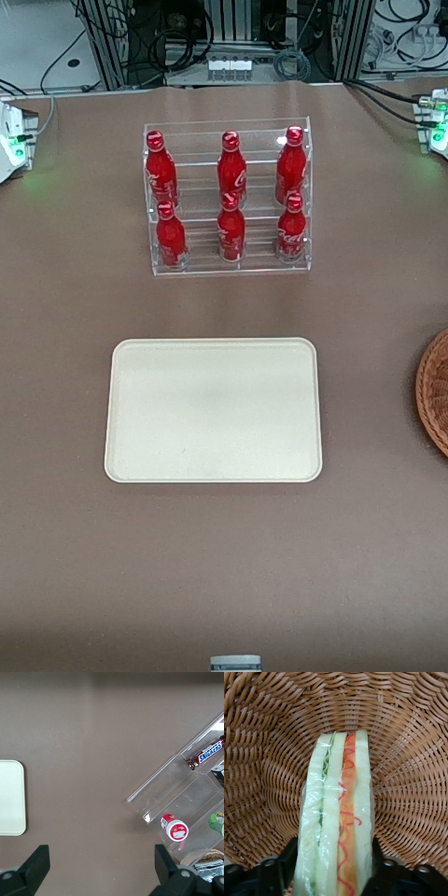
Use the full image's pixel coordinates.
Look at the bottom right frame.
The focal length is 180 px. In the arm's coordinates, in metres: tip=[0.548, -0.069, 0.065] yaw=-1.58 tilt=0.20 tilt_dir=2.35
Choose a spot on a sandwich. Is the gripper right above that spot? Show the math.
Sandwich: at (339, 826)
Going straight down, the gripper lands at: (345, 817)
Offset right in the image: about 0.010 m (measured parallel to the ground, though from here the point appears left of the landing spot)
Offset up in the image: about 0.036 m (measured parallel to the ground, though from here the point appears below the landing spot)
Image right, in the arm's axes = (cos(yaw), sin(yaw)) = (cos(-1.58), sin(-1.58)) = (-0.009, -1.000)
Image up, in the arm's axes = (-sin(yaw), cos(yaw)) = (1.000, -0.009)
Move = offset right * image right + offset up * image up = 0.010 * (-0.009, -1.000) + 0.036 * (1.000, -0.009) = (0.036, -0.010) m
Goal = tip + move = (0.548, -0.069) + (0.036, -0.010) = (0.584, -0.079) m
Length of the move = sqrt(0.036^2 + (-0.010)^2) = 0.037 m
Lined up (within 0.02 m)? 0.037 >= 0.02, so no
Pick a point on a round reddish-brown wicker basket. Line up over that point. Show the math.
Round reddish-brown wicker basket: at (424, 764)
Going straight down, the gripper lands at: (345, 817)
Offset right in the image: about 0.081 m
Offset up in the image: about 0.064 m
Image right, in the arm's axes = (cos(yaw), sin(yaw)) = (cos(-1.58), sin(-1.58)) = (-0.009, -1.000)
Image up, in the arm's axes = (-sin(yaw), cos(yaw)) = (1.000, -0.009)
Move = offset right * image right + offset up * image up = 0.081 * (-0.009, -1.000) + 0.064 * (1.000, -0.009) = (0.063, -0.082) m
Goal = tip + move = (0.548, -0.069) + (0.063, -0.082) = (0.611, -0.151) m
Length of the move = sqrt(0.063^2 + (-0.082)^2) = 0.103 m
Lined up before moving (within 0.02 m)? 0.103 >= 0.02, so no
